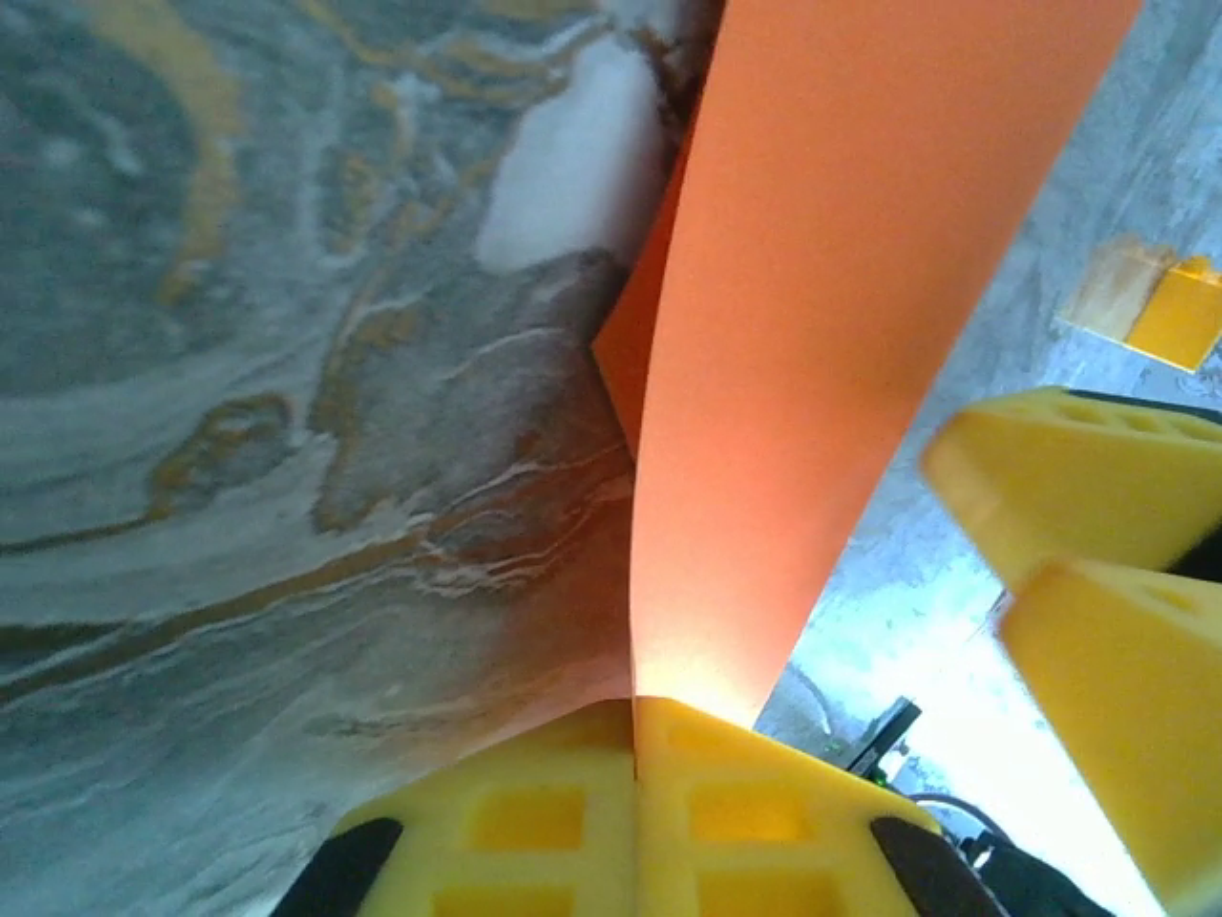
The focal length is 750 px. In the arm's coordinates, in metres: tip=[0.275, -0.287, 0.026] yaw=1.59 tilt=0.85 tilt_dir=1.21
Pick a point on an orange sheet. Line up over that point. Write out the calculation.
Orange sheet: pixel (875, 148)
Going straight down, the gripper lands at: (560, 678)
Error right in the picture ~ 0.047 m
Error up in the picture ~ 0.058 m
Picture right, in the arm's axes = (cos(yaw), sin(yaw)) = (cos(1.59), sin(1.59)) = (-0.019, 1.000)
Picture up, in the arm's axes = (-sin(yaw), cos(yaw)) = (-1.000, -0.019)
Move = error right * picture right + error up * picture up = 0.047 * (-0.019, 1.000) + 0.058 * (-1.000, -0.019) = (-0.059, 0.046) m
Target = tip + move = (0.275, -0.287) + (-0.059, 0.046) = (0.216, -0.241) m
Distance to move = sqrt((-0.059)**2 + 0.046**2) = 0.075 m
Lined up before moving (within 0.02 m)? 0.075 >= 0.02, so no
